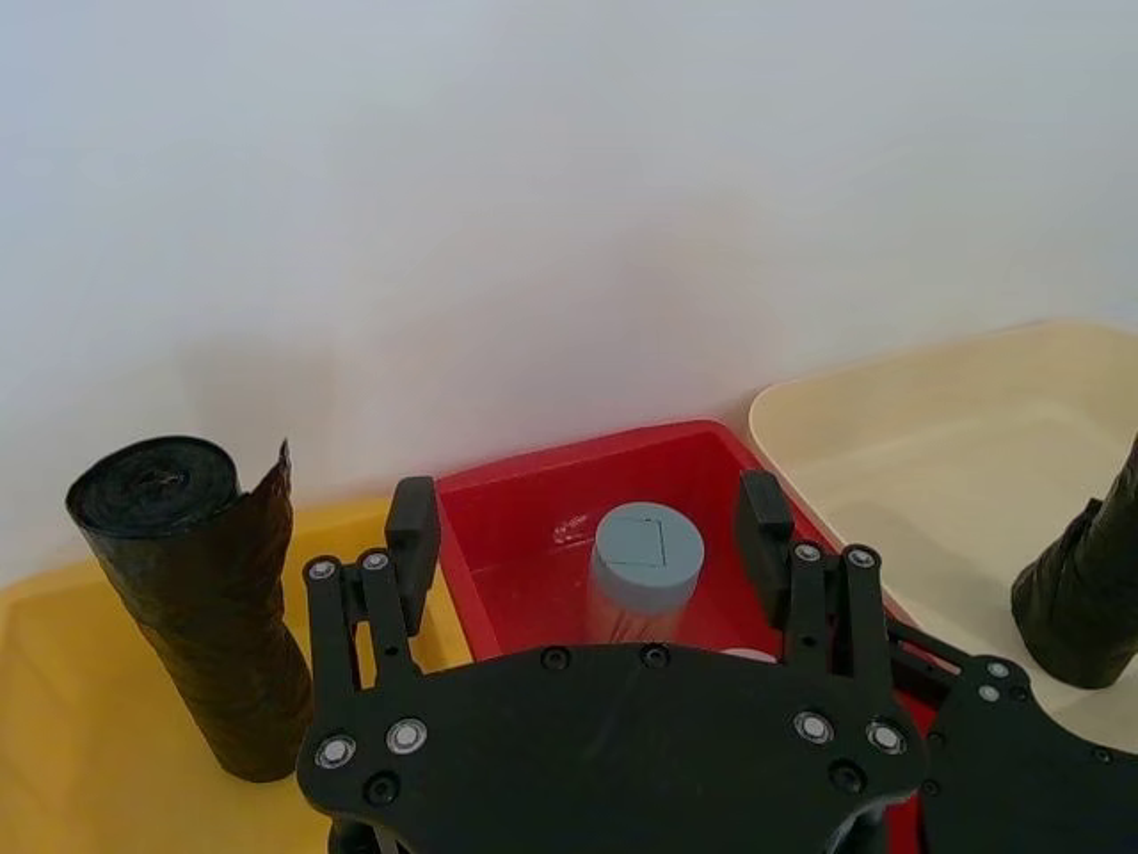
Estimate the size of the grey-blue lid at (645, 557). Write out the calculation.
Physical size ~ 5.1 cm
Endpoints: (631, 609), (661, 506)
Apparent size = sqrt((661 - 631)**2 + (609 - 506)**2) = 107 px
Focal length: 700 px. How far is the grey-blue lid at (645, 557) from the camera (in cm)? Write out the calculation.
Depth = focal length * physical size / apparent size = 700 * 5.1 / 107 = 33.4 cm
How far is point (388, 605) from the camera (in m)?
0.136
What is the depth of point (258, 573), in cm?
23.2
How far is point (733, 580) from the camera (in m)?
0.406
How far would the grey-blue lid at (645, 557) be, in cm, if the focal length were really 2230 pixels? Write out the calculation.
Depth = focal length * physical size / apparent size = 2230 * 5.1 / 107 = 106.3 cm
